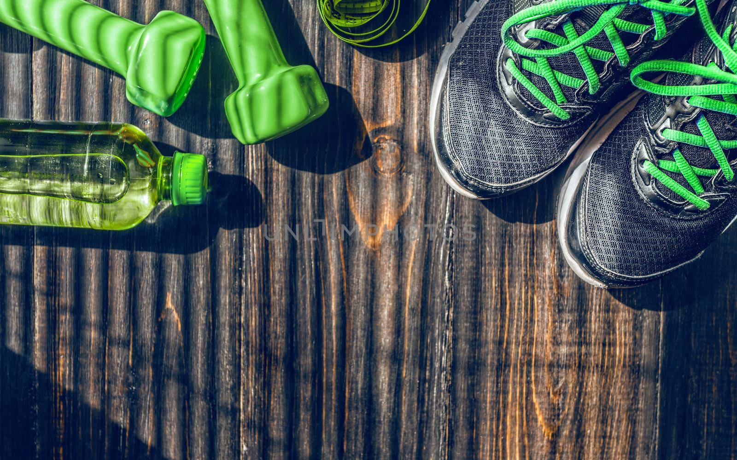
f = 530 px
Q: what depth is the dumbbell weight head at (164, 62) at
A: 30.0 cm
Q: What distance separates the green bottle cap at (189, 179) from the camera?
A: 30.1 cm
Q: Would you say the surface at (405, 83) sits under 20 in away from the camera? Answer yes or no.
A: Yes
